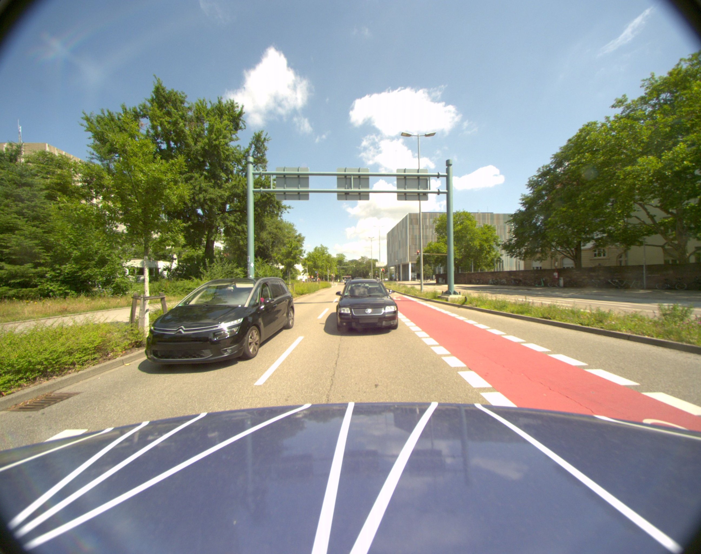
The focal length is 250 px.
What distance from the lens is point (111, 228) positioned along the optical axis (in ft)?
20.1

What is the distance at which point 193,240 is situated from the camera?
21.7 m

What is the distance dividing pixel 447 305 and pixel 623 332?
663 cm

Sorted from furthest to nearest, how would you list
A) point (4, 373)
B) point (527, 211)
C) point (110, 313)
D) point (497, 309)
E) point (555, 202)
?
point (527, 211), point (555, 202), point (110, 313), point (497, 309), point (4, 373)

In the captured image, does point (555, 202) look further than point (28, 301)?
Yes

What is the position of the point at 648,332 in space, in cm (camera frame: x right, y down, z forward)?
(639, 112, 529)

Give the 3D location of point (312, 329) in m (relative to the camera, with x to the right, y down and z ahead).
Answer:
(-1.29, 1.63, 7.98)

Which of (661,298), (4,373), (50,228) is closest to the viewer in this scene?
(4,373)

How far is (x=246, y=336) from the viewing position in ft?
15.2

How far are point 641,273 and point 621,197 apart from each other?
10.2 meters

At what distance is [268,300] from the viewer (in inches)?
273

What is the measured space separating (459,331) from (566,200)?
26.4 m

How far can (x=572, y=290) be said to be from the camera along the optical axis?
79.6ft

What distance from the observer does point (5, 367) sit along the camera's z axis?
11.3 ft

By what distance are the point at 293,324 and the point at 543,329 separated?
7.37m

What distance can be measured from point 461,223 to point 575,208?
30165 mm

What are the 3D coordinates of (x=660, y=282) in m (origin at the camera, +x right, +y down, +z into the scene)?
(26.77, 0.22, 21.36)

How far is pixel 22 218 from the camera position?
12.2 metres

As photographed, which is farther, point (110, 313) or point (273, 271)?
point (273, 271)

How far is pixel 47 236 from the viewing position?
13.0 metres

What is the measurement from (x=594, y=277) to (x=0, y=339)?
126ft

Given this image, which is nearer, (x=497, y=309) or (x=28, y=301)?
(x=497, y=309)

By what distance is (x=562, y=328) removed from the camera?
21.5 ft
